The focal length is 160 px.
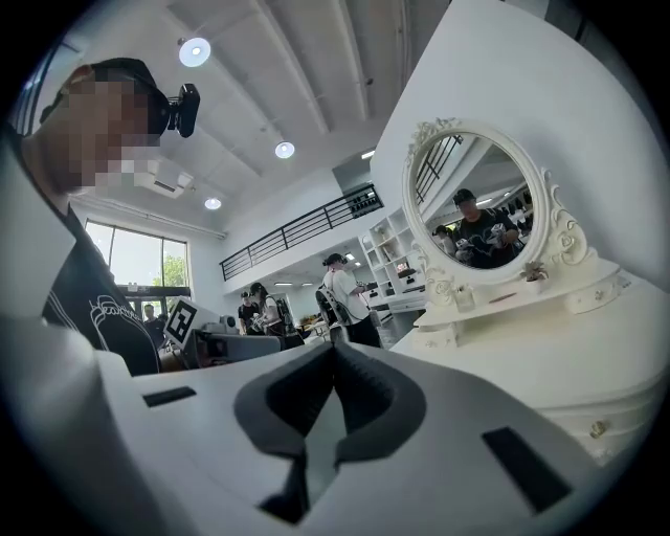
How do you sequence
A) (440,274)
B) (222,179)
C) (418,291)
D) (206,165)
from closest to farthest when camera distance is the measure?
(440,274) < (418,291) < (206,165) < (222,179)

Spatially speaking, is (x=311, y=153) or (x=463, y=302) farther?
(x=311, y=153)

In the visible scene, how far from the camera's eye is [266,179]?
15.989ft

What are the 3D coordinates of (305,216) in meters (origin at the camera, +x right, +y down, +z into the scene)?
(-0.874, -1.436, 4.472)

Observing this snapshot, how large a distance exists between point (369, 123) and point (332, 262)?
535.1 centimetres

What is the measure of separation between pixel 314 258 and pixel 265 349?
4.35 meters

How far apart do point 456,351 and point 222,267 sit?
21.826 ft

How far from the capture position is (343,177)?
14.884 ft

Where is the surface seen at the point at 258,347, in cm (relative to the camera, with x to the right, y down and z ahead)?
(-10.0, 10.6, 18.0)

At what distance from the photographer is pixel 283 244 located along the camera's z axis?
4.62 meters

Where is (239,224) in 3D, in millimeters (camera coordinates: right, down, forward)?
(-3556, -1510, 5257)

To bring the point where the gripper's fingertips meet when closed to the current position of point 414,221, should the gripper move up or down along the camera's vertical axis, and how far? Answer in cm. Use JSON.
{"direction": "up", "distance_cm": 24.9}

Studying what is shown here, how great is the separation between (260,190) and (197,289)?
3994 mm

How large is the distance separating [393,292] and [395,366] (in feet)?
8.43

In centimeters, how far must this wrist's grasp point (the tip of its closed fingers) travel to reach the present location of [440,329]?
60.5

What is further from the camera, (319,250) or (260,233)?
(260,233)

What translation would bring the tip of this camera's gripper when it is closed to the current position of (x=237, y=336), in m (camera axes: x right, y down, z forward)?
(-0.119, 0.039, 0.068)

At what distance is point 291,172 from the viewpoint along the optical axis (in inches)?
187.88

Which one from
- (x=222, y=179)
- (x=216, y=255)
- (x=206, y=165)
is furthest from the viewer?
(x=216, y=255)

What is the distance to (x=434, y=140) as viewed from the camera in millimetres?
502

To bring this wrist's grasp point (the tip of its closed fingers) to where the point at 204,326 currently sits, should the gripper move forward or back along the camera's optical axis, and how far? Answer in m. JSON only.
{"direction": "forward", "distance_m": 0.072}

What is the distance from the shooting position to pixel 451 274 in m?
0.56

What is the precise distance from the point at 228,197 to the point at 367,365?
22.100ft

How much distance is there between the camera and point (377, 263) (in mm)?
2525

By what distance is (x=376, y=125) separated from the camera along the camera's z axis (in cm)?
410.1

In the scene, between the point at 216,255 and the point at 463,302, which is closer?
the point at 463,302

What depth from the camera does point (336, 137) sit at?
14.127 ft
